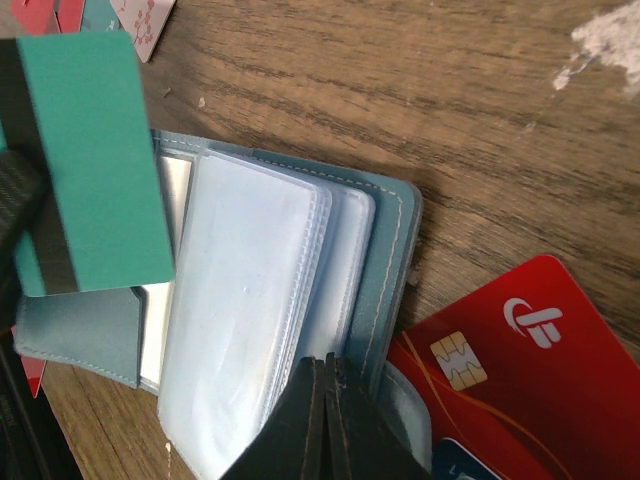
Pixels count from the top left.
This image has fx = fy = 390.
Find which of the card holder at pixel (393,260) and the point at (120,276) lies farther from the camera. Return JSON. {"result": "point at (120,276)"}
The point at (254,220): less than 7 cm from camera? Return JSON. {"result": false}
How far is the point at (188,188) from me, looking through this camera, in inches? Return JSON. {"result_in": 5.2}
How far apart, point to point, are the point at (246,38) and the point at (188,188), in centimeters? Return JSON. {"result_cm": 5.3}
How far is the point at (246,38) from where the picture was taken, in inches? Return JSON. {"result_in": 4.9}
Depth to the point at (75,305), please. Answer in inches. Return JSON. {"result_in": 6.0}
